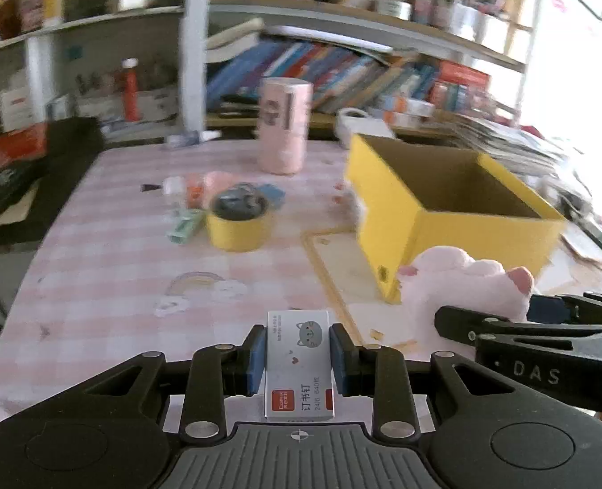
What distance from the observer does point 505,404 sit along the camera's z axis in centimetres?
6.0

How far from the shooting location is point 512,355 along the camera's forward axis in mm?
109

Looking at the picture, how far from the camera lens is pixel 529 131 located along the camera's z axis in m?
0.898

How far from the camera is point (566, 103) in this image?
1.229m

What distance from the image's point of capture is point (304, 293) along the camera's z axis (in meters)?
0.358

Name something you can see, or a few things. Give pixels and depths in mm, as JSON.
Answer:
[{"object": "small white staple box", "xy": [298, 368], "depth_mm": 129}]

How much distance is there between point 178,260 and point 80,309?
0.131 meters

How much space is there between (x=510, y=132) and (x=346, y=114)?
18.02 inches

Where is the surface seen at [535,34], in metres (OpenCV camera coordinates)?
(0.718, -0.652, 0.679)

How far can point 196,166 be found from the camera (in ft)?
1.922

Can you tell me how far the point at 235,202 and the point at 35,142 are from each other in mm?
519

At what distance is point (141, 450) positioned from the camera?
4.9cm

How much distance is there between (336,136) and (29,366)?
2.529 ft

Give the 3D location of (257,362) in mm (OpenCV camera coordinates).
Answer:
(-15, 41, 111)

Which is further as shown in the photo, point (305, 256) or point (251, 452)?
point (305, 256)

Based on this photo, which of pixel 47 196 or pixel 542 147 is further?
pixel 542 147

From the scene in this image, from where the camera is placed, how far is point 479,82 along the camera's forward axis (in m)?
0.877

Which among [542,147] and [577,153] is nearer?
[542,147]
